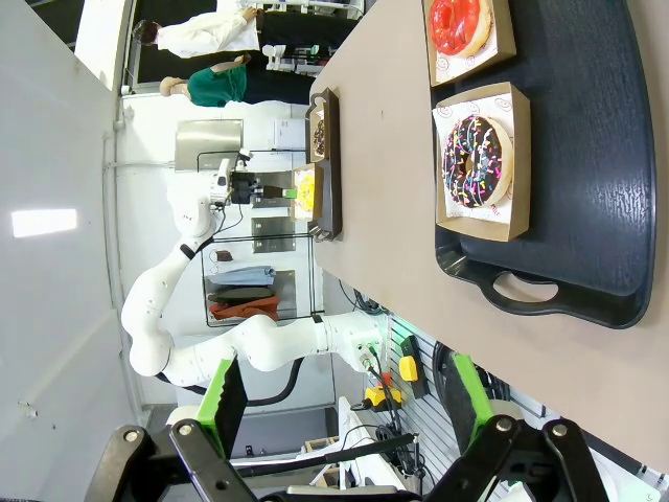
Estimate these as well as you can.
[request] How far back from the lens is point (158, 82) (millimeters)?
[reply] Maybe 4002 millimeters.
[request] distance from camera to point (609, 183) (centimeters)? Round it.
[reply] Around 23 centimeters.
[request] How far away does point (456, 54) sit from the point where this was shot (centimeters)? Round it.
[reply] Close to 35 centimeters.
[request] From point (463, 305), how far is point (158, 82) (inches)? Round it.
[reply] Straight line: 191 inches.
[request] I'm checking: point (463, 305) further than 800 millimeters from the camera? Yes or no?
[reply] No.
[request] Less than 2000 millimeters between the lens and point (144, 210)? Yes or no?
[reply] No.
